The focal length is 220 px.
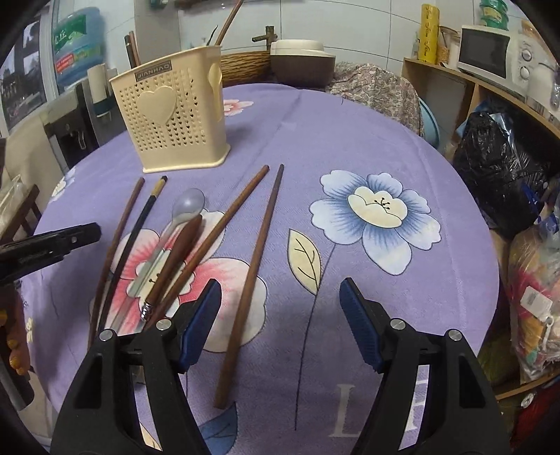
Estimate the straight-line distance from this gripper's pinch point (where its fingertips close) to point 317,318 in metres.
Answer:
0.035

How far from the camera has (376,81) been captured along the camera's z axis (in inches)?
22.80

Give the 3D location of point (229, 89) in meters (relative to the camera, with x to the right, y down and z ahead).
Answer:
(-0.146, -0.394, 0.520)

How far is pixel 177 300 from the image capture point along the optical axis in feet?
0.467

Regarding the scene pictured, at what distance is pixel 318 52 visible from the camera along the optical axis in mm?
533

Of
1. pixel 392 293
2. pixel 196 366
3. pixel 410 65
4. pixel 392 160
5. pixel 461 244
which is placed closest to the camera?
pixel 196 366

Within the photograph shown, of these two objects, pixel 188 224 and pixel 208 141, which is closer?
pixel 188 224

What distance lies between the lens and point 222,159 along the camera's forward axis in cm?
26.7

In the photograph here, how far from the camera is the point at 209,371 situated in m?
0.107

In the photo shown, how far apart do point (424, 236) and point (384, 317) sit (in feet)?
0.471

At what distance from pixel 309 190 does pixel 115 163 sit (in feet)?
1.165

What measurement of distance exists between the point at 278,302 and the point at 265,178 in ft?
0.478

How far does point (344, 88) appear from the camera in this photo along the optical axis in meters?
0.641

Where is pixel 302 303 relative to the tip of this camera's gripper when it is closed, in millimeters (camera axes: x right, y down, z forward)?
(14, 17, 12)

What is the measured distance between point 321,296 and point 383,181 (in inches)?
6.58

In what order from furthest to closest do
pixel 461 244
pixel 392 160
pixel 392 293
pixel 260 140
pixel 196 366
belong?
pixel 260 140
pixel 392 160
pixel 461 244
pixel 392 293
pixel 196 366

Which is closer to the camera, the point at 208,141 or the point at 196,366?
the point at 196,366

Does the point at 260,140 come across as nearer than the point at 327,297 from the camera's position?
No

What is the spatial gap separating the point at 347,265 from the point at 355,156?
17.7cm

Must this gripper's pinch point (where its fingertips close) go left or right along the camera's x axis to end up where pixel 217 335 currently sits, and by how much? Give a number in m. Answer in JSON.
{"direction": "left", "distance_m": 0.043}

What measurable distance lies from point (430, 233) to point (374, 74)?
688 millimetres

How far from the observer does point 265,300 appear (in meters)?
0.144

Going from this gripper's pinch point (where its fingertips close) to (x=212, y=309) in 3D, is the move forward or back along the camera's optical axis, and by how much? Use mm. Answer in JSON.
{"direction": "back", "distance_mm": 35}

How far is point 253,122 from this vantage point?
36.5 cm

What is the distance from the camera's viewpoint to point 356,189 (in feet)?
0.735

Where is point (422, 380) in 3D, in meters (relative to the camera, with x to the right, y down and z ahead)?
(0.095, 0.103, 0.092)

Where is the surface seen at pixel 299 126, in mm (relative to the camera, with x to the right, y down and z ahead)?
(33, -172, 344)
